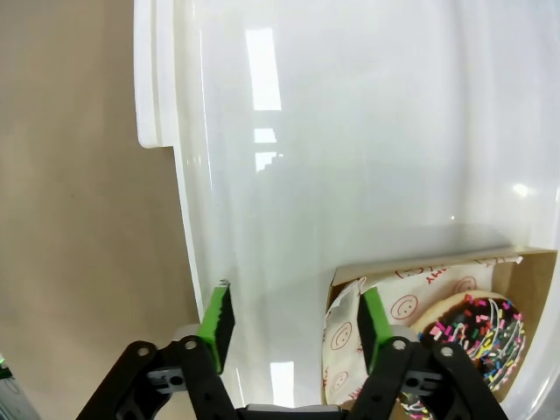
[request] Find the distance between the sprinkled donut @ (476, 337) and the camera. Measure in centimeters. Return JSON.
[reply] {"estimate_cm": 14.3}
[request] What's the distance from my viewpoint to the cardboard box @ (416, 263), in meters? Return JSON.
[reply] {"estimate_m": 0.162}
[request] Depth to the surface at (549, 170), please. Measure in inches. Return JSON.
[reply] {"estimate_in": 6.0}
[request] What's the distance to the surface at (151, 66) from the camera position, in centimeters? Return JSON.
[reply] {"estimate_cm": 12.4}
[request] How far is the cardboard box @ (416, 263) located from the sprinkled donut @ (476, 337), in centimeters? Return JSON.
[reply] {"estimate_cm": 5.6}
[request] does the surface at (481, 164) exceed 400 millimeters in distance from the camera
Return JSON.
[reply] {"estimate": false}
